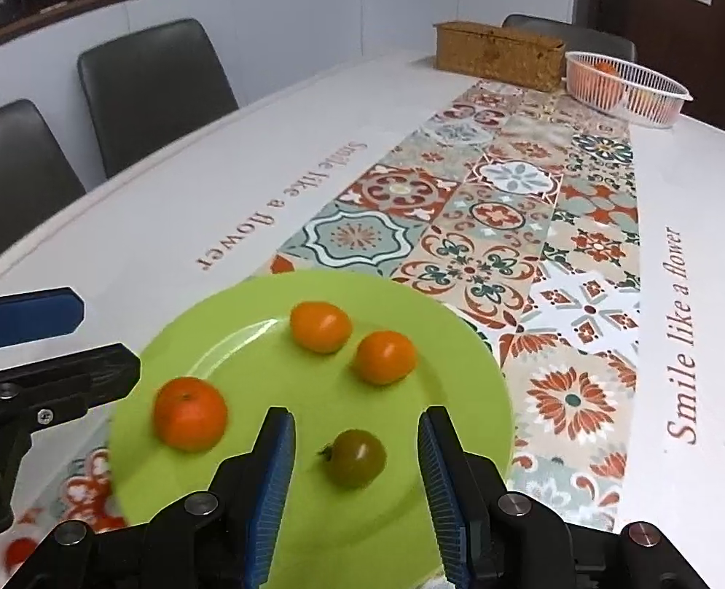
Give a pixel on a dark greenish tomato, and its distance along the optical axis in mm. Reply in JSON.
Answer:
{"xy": [355, 458], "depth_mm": 199}

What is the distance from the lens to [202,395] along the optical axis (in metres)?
0.21

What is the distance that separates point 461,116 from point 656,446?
52.9 centimetres

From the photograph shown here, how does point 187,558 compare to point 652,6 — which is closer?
point 187,558

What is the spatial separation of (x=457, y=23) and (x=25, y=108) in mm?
879

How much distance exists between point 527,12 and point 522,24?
66.8 cm

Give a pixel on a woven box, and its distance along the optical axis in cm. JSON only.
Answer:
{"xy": [500, 46], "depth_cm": 74.1}

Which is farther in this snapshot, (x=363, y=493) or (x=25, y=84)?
(x=25, y=84)

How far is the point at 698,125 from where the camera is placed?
70.3cm

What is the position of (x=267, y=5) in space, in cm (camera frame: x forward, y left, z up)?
(120.7, 30.1, 92.9)

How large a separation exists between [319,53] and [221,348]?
1578mm

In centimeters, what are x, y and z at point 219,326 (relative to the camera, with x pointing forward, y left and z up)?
(27.9, 9.2, -2.0)

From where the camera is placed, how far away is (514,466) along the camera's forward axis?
0.22m

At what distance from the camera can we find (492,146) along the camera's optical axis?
20.67 inches

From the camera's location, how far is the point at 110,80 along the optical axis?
0.80 metres

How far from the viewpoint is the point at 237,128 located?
0.60 m

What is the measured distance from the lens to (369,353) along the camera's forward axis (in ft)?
0.81

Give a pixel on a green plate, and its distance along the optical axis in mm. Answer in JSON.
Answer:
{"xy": [452, 358], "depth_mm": 255}

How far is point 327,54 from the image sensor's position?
1567 millimetres

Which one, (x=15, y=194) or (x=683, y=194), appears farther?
(x=15, y=194)
